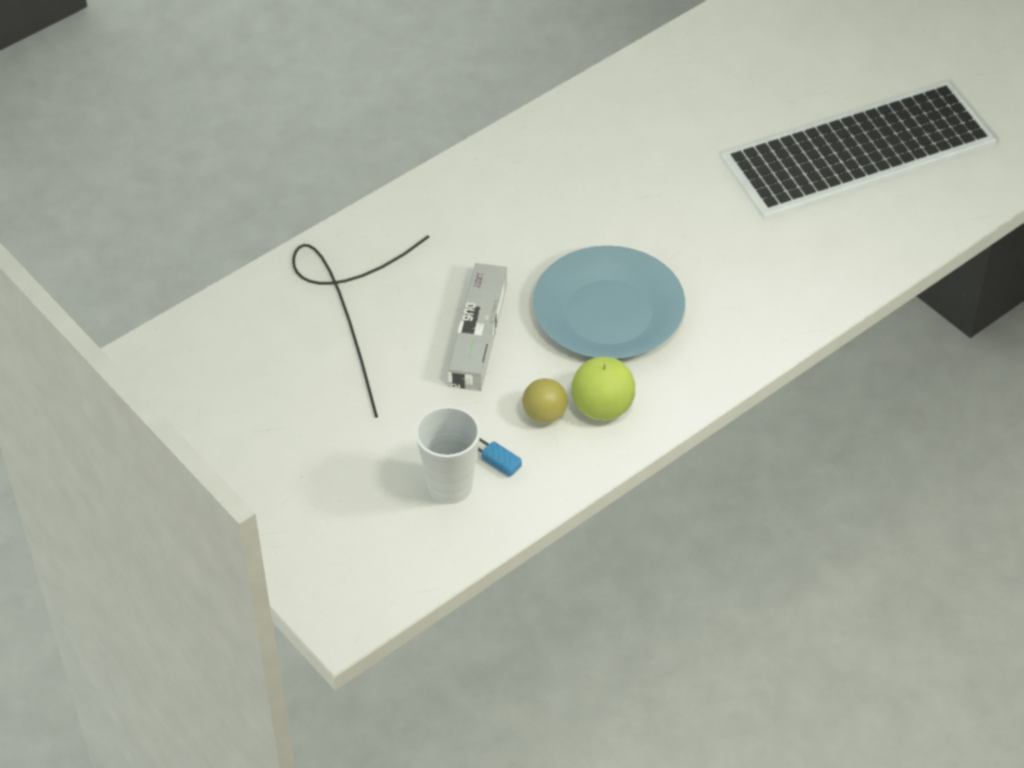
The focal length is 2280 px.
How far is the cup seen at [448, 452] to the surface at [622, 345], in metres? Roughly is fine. Roughly 0.3 m
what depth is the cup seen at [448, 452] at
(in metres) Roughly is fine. Roughly 2.8 m
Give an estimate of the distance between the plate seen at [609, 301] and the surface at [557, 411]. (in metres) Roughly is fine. Roughly 0.2 m
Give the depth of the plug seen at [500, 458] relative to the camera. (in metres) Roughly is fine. Roughly 2.8 m
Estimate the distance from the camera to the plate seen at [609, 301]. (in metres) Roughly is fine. Roughly 3.0 m
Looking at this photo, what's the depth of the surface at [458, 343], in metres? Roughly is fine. Roughly 2.9 m
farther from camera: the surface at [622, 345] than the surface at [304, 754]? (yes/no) No
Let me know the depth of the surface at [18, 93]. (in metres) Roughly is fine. Roughly 4.5 m
